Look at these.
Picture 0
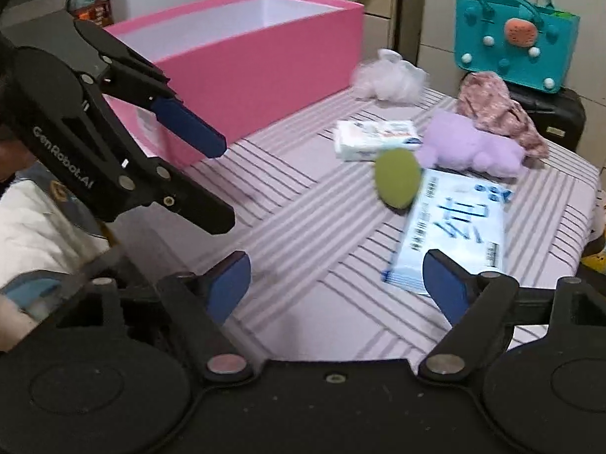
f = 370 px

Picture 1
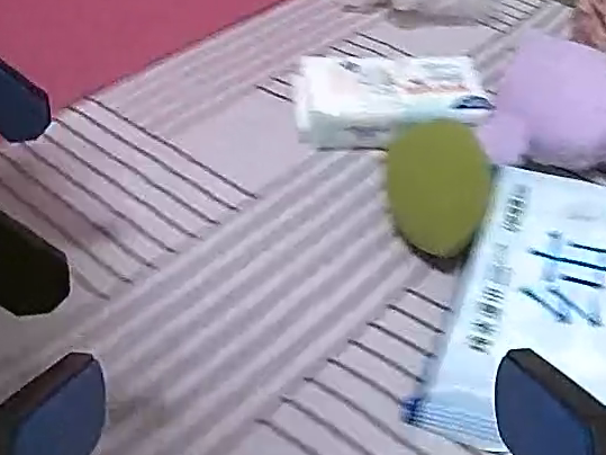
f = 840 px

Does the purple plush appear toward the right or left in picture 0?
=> right
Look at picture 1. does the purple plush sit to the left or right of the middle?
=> right
